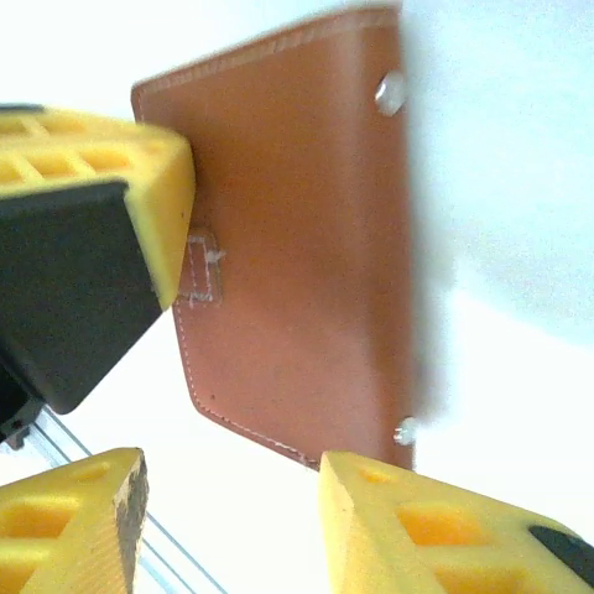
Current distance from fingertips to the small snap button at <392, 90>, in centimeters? Around 7.9 centimeters to the small snap button at <392, 90>.
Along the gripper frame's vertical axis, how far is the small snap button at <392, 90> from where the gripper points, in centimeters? The up/down offset of the small snap button at <392, 90> from the tool axis, in the gripper's own frame, is 6.6 centimeters up.
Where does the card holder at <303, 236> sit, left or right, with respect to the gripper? Hmm, right.
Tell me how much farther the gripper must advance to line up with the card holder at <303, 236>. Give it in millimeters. Around 36 millimeters forward.
